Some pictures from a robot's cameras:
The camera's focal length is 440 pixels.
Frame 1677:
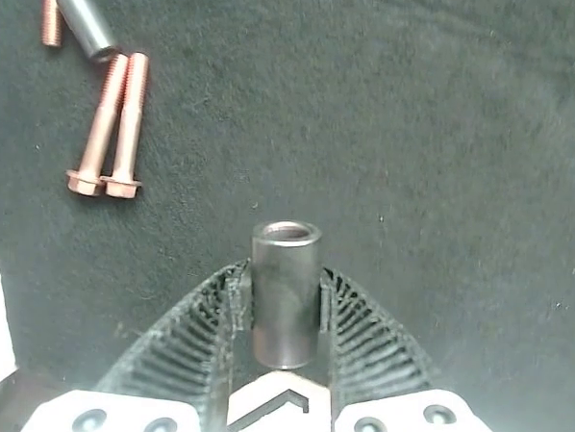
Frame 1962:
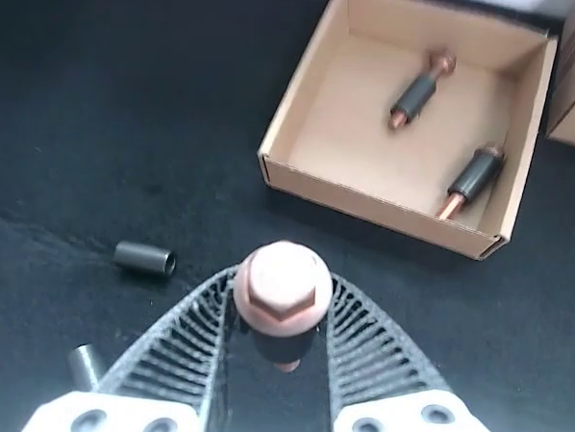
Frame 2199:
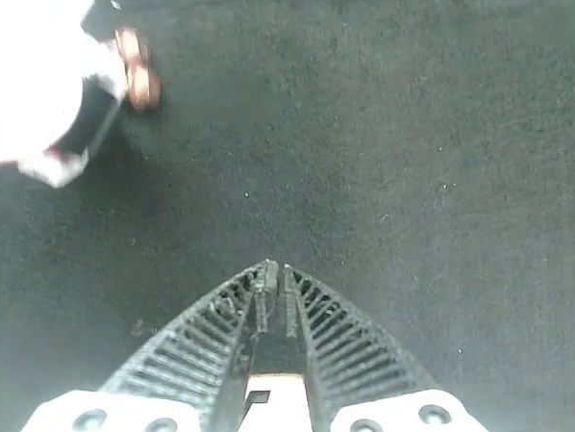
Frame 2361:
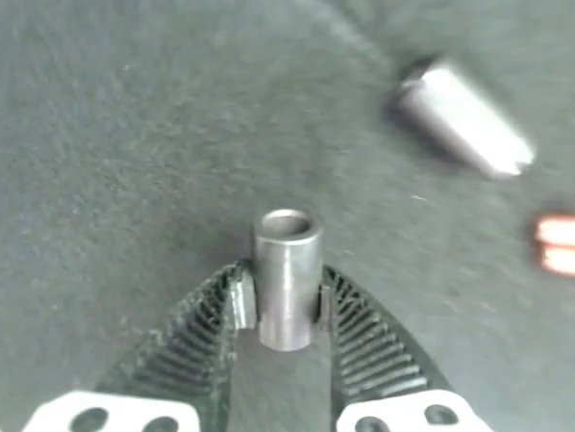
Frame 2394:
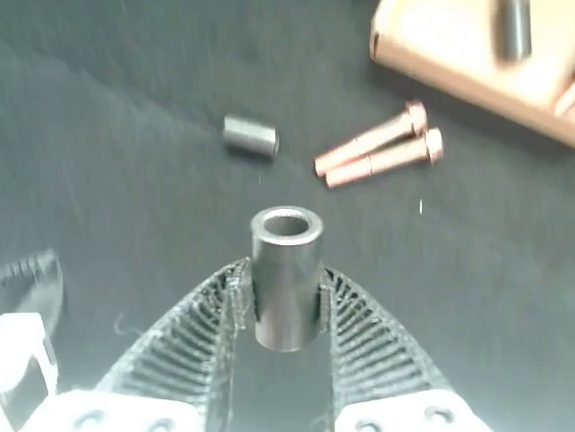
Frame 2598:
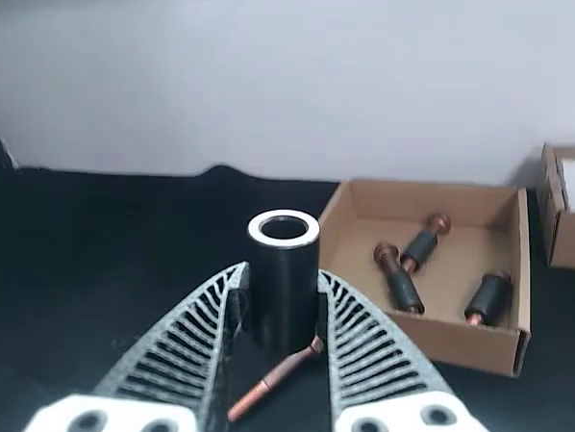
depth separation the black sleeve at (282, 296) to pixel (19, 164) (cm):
57
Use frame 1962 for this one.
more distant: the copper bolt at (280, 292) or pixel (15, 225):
pixel (15, 225)
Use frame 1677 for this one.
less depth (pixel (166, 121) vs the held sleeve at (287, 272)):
held sleeve at (287, 272)
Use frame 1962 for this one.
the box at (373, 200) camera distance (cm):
26
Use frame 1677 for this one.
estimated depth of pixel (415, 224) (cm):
24
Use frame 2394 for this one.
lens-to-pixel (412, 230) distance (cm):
29
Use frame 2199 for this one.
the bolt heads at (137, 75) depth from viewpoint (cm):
24
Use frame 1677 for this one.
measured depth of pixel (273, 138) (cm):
24
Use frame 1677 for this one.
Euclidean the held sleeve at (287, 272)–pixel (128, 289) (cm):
17
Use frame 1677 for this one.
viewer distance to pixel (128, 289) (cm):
25
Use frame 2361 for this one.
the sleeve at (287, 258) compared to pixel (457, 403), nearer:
pixel (457, 403)
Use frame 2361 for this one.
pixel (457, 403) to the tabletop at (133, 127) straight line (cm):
12
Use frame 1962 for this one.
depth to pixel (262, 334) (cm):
11
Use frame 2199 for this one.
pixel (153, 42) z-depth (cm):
24
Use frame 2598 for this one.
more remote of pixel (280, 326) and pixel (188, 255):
pixel (188, 255)
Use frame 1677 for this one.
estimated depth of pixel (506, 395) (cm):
25
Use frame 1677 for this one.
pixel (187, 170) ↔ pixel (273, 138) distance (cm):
5
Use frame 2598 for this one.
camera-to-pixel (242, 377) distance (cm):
29
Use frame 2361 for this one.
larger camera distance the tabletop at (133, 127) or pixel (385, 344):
tabletop at (133, 127)
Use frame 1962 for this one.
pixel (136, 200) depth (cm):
30
